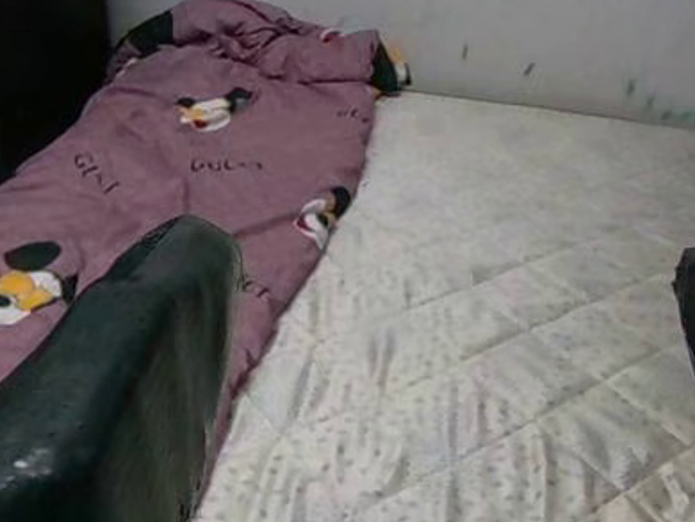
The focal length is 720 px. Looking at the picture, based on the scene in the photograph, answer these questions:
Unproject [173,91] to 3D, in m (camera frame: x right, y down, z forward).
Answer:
(-0.268, -0.263, 1.143)

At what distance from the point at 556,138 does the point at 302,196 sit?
1.682 ft

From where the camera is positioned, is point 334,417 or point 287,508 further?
point 334,417

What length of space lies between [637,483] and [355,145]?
621 mm

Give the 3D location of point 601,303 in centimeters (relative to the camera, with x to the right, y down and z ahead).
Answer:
(28.7, 4.8, 80.4)

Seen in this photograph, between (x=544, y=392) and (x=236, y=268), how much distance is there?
2.066ft

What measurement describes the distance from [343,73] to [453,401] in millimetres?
711

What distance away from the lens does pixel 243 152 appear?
1005 millimetres

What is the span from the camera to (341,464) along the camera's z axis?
60.5 centimetres

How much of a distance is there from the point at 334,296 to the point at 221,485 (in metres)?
0.264

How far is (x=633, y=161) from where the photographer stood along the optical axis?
3.713ft

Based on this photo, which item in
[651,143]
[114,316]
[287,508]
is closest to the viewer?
[114,316]

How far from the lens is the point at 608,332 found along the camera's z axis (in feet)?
2.498

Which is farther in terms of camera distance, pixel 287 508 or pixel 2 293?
pixel 2 293

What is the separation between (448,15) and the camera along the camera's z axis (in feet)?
4.183

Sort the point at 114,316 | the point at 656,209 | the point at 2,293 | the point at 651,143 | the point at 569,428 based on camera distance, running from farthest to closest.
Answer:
the point at 651,143 > the point at 656,209 > the point at 2,293 > the point at 569,428 > the point at 114,316

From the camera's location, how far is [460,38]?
129.0 cm

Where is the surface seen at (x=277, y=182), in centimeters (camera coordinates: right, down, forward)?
(-8.9, -10.1, 94.0)

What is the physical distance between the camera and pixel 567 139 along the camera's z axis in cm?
119.2

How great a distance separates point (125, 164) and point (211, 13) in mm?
451

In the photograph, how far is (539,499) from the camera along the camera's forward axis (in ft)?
1.905

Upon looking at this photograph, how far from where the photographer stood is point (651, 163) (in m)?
1.136

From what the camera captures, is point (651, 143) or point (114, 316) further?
point (651, 143)
